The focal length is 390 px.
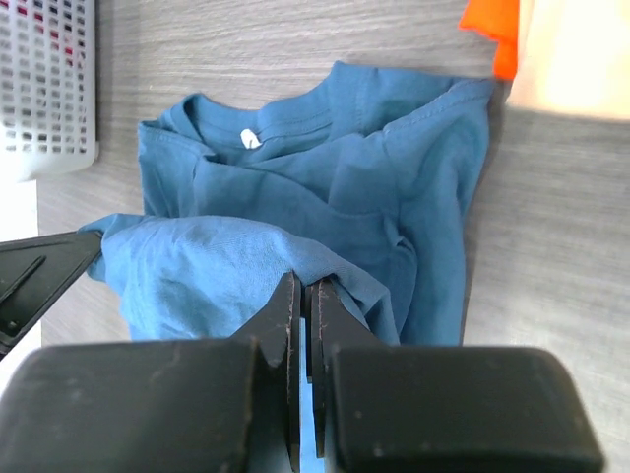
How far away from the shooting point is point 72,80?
14.82 inches

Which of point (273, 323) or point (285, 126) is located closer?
point (273, 323)

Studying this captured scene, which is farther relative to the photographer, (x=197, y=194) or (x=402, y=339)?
(x=197, y=194)

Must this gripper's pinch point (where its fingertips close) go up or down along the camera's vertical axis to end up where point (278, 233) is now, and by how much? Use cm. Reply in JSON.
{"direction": "up", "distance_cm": 1.9}

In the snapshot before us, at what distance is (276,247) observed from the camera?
0.150 m

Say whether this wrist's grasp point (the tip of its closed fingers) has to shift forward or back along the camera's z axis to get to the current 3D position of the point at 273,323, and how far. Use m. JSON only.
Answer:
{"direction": "back", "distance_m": 0.057}

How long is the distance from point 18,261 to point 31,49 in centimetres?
21.5

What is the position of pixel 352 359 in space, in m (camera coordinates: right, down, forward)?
(0.004, 0.012, 0.039)

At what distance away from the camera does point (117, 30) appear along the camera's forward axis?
375mm

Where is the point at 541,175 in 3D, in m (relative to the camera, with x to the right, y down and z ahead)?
(0.107, -0.029, 0.181)

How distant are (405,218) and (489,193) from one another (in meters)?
0.044

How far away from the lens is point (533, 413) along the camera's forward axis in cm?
3.0

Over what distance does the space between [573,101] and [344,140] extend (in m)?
0.113

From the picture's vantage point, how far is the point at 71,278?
25.2 centimetres

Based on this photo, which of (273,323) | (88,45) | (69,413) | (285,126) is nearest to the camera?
(69,413)

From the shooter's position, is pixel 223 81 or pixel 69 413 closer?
pixel 69 413

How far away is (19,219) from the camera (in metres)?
0.563

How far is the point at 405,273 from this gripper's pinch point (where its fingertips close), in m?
0.079

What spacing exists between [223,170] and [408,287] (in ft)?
0.489

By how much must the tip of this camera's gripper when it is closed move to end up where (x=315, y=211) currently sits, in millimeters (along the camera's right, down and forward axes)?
(2, -33, 85)

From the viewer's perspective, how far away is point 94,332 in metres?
0.476

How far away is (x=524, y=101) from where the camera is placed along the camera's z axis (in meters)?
0.158

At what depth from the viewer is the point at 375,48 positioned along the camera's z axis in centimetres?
22.2

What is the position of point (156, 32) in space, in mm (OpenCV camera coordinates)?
(-143, -182, 340)

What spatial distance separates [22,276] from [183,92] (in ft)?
0.611

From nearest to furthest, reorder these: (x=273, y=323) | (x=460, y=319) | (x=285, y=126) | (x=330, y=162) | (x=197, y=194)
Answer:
(x=273, y=323) → (x=460, y=319) → (x=330, y=162) → (x=285, y=126) → (x=197, y=194)

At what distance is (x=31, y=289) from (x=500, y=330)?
0.928 feet
